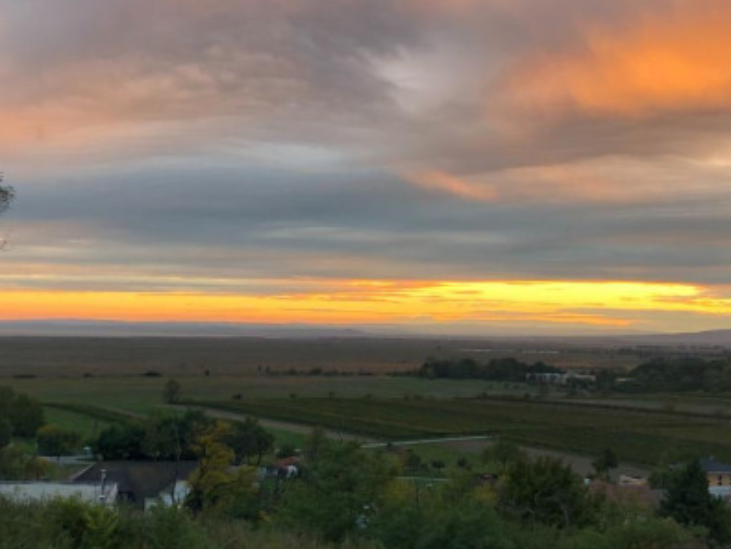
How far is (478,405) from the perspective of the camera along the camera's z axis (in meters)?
68.0

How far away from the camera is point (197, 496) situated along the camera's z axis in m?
20.7

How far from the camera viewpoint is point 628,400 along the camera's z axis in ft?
249

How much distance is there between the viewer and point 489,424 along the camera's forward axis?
55398 mm

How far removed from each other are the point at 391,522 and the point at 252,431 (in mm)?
18843

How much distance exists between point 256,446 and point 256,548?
20884 mm

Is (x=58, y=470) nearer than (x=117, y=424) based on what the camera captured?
Yes

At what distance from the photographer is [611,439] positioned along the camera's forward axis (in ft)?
172

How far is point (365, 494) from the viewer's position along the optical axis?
16.1 metres

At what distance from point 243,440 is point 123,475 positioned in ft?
17.9

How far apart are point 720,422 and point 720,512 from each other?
3683 centimetres

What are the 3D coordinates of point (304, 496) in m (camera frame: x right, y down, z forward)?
(-1.29, 4.61, 16.23)

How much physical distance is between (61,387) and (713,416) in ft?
165

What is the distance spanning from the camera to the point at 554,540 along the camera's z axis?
14906 mm

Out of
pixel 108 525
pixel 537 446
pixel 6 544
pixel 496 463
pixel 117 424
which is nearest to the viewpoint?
pixel 6 544

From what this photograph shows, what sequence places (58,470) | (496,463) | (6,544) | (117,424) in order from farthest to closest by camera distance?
(117,424)
(496,463)
(58,470)
(6,544)

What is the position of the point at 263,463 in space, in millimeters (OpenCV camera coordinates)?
(-3801, 7013, 28887)

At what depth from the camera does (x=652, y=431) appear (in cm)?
5722

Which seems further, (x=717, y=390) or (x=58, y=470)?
(x=717, y=390)

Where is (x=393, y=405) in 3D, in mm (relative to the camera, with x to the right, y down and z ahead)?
(2048, 10599, 63883)

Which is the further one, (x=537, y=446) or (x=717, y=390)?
(x=717, y=390)

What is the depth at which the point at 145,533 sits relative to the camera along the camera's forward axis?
417 inches

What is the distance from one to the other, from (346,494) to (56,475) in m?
8.54
